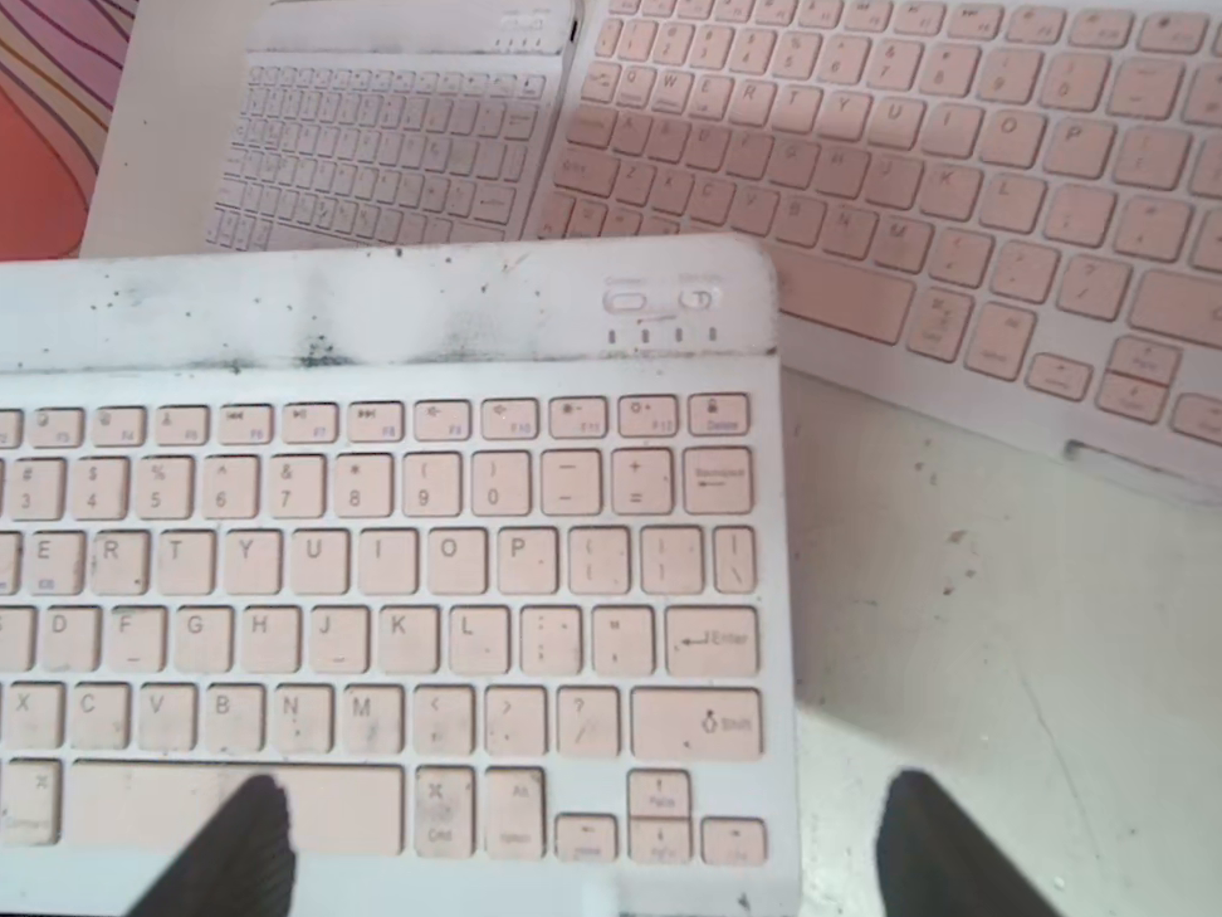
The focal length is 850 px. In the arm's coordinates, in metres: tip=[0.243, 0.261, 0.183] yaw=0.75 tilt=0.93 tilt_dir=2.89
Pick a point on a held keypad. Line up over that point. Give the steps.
Held keypad: at (302, 583)
Spot straight below the gripper: (959, 698)
Error right in the image ≈ -0.117 m
Error up in the image ≈ 0.026 m
Image right, in the arm's axes = (cos(yaw), sin(yaw)) = (cos(0.75), sin(0.75)) = (0.732, 0.682)
Image up, in the arm's axes = (-sin(yaw), cos(yaw)) = (-0.682, 0.732)
Move = error right × image right + error up × image up = -0.117 × (0.732, 0.682) + 0.026 × (-0.682, 0.732) = (-0.103, -0.061) m
New position = tip + move = (0.243, 0.261) + (-0.103, -0.061) = (0.140, 0.200) m
Distance to move = √((-0.103)² + (-0.061)²) = 0.120 m
Lined up already (within 0.02 m)? 0.120 ≥ 0.02, so no
